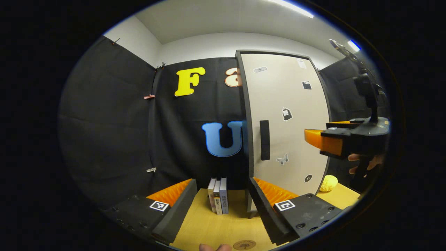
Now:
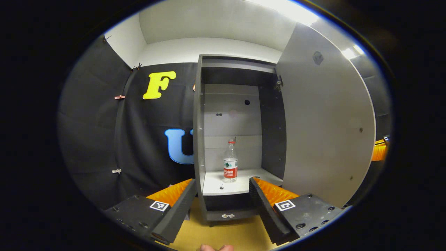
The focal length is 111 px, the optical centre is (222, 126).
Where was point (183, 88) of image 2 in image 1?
[214, 83]
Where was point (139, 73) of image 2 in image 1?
[164, 72]
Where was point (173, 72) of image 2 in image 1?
[202, 68]
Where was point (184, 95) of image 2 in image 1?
[217, 90]
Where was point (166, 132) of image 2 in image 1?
[203, 127]
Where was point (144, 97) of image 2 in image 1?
[176, 94]
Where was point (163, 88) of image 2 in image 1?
[194, 84]
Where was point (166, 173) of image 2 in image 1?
[205, 167]
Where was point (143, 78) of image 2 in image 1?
[170, 76]
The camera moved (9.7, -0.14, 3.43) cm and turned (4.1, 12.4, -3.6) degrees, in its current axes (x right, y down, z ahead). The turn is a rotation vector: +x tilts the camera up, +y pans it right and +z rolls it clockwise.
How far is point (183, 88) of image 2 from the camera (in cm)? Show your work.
Match in image 1: (214, 83)
Lens distortion: too large to triangulate
Depth ≈ 82.6 cm
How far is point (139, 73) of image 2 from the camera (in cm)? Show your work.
Match in image 1: (164, 72)
Lens distortion: too large to triangulate
Depth ≈ 74.5 cm
